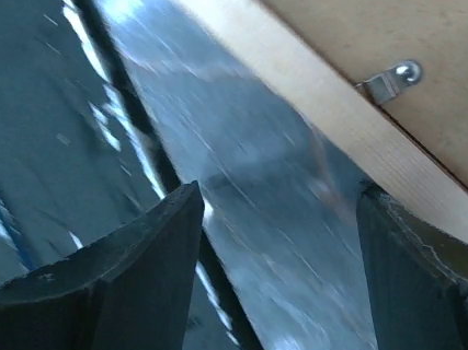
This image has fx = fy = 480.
Work out how far left or right the small metal clip is from the claw. -> From here, 0.031 m right.
Please estimate how far the small metal clip lies ahead of the gripper tips along its pointing axis. -> 0.021 m ahead.
